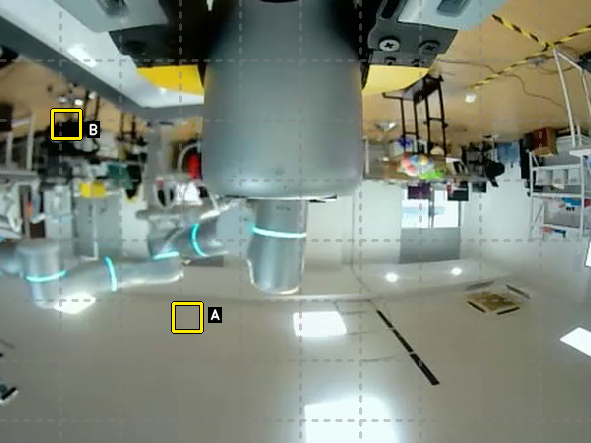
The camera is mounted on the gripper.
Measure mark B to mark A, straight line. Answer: Estimated: 2.79 metres.
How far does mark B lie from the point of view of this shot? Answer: 1.74 metres from the camera.
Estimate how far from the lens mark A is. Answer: I'd estimate 3.47 metres.
